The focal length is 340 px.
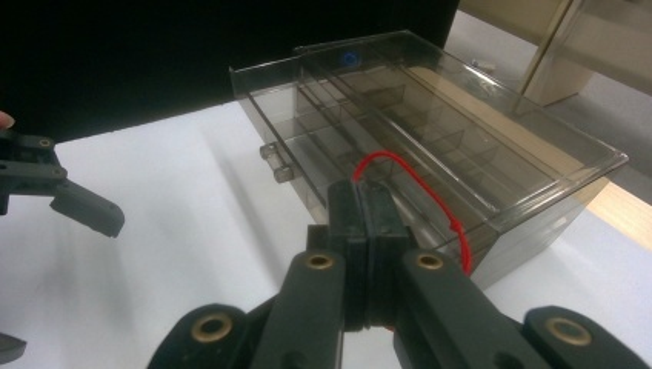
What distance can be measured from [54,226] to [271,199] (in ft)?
0.598

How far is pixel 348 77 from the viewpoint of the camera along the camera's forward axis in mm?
334

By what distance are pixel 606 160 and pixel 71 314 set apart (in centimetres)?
37.3

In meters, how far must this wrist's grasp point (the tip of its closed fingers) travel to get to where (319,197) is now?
0.077

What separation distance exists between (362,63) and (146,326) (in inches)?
11.41

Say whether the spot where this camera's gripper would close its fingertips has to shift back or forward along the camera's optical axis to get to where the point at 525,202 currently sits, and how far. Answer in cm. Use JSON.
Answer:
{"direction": "forward", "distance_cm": 6.8}

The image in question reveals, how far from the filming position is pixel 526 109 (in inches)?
10.22

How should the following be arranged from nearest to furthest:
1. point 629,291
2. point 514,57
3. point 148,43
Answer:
point 629,291 → point 148,43 → point 514,57

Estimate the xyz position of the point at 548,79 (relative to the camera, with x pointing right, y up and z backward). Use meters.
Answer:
(0.995, 0.470, -1.482)

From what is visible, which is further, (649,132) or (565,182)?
(649,132)

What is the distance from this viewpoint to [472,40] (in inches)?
88.24

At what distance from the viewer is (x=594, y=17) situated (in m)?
1.248

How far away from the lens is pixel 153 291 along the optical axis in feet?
0.806

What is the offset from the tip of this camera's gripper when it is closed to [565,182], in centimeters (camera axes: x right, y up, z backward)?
(13.1, 0.8, -8.2)

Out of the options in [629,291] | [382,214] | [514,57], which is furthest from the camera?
[514,57]

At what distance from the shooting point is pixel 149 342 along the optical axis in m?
0.222

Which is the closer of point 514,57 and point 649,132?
point 649,132

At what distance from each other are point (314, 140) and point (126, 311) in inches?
8.04

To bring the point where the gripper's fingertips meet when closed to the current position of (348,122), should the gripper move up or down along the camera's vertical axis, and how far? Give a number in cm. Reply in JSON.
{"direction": "up", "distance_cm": 5.6}

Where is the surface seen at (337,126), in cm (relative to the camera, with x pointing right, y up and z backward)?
(1.0, 4.8, -28.1)

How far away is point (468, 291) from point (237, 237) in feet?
0.800

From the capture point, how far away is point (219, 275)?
0.845 ft

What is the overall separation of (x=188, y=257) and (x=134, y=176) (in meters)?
0.116

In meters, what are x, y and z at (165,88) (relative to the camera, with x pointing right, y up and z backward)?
(-0.267, 0.160, -0.555)

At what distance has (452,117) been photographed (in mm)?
300

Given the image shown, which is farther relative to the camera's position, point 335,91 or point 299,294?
point 335,91

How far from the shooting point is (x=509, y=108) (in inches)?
10.62
